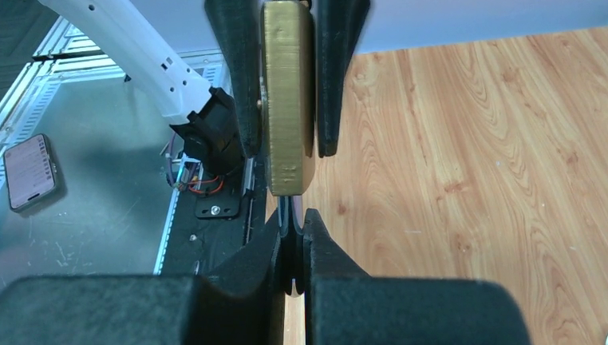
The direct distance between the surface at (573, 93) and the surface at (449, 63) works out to 0.21 m.
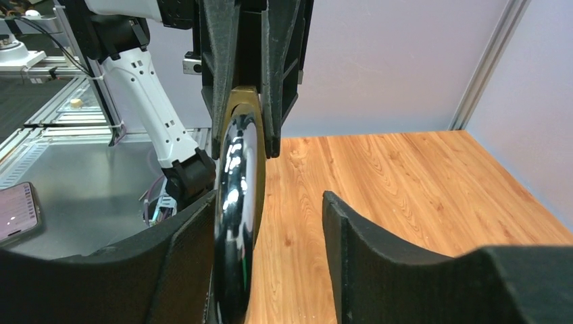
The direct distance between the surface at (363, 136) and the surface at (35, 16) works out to 0.83 m.
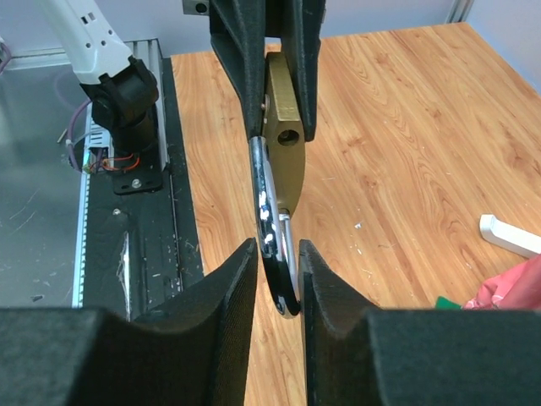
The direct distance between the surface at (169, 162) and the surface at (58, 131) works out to 0.20 m.
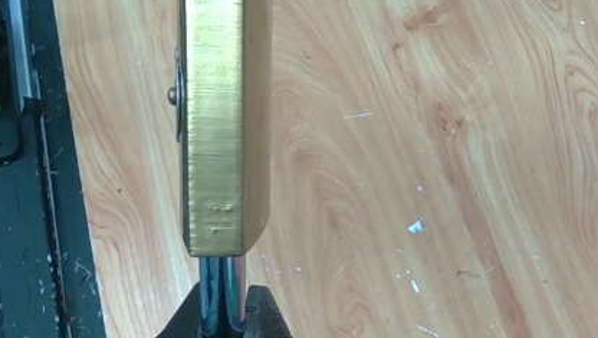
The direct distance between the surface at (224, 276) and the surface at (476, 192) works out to 0.36 m.
